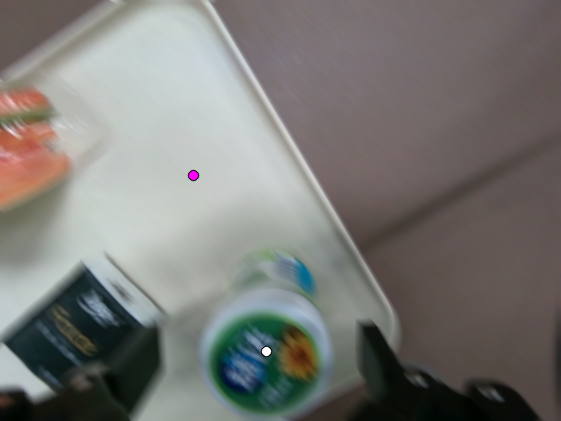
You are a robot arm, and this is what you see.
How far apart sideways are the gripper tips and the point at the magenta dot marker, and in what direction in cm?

Left 4.6 cm

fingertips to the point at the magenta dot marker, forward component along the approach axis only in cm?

6.0 cm

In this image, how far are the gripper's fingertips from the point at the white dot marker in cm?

2.1 cm

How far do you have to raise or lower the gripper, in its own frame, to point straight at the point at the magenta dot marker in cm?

Up 6.8 cm

